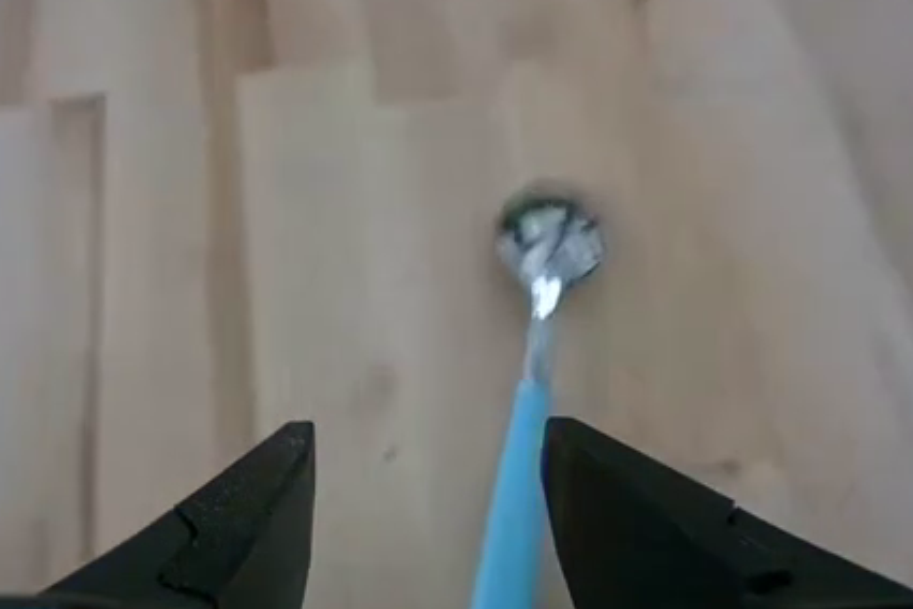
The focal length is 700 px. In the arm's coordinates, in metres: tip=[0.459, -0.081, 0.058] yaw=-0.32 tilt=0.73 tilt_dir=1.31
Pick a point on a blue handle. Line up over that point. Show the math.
Blue handle: pixel (500, 556)
Spot straight below the gripper: (423, 506)
Gap right in the picture ≈ 0.018 m
Gap up in the picture ≈ -0.013 m
Picture right, in the arm's axes = (cos(yaw), sin(yaw)) = (cos(-0.32), sin(-0.32)) = (0.949, -0.315)
Picture up, in the arm's axes = (-sin(yaw), cos(yaw)) = (0.315, 0.949)
Move = gap right × picture right + gap up × picture up = 0.018 × (0.949, -0.315) + (-0.013) × (0.315, 0.949) = (0.013, -0.018) m
Target = tip + move = (0.459, -0.081) + (0.013, -0.018) = (0.472, -0.099) m
Distance to move = √(0.013² + (-0.018)²) = 0.022 m
Lined up already (within 0.02 m)? 0.022 ≥ 0.02, so no
